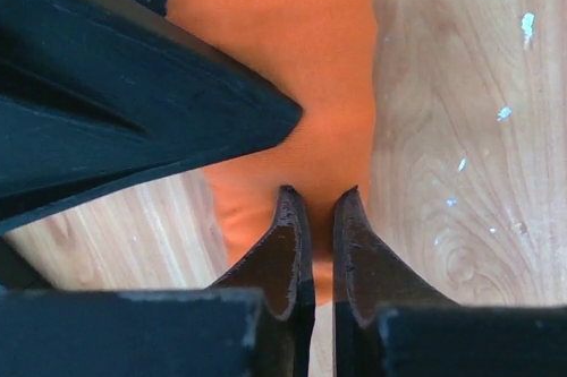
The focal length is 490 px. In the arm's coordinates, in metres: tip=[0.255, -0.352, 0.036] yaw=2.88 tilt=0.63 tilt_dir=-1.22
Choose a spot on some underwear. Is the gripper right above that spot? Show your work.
Underwear: pixel (318, 33)
Where the gripper would land: (353, 165)
Offset right in the picture ~ 0.003 m
Offset up in the picture ~ 0.051 m
Picture right, in the arm's axes = (cos(yaw), sin(yaw)) = (cos(2.88), sin(2.88)) = (-0.966, 0.259)
Picture up, in the arm's axes = (-sin(yaw), cos(yaw)) = (-0.259, -0.966)
Move = offset right * picture right + offset up * picture up = 0.003 * (-0.966, 0.259) + 0.051 * (-0.259, -0.966) = (-0.016, -0.048) m
Goal = tip + move = (0.255, -0.352) + (-0.016, -0.048) = (0.239, -0.400) m
Length of the move = sqrt((-0.016)**2 + (-0.048)**2) = 0.051 m
Lined up (within 0.02 m)? 0.051 >= 0.02, so no
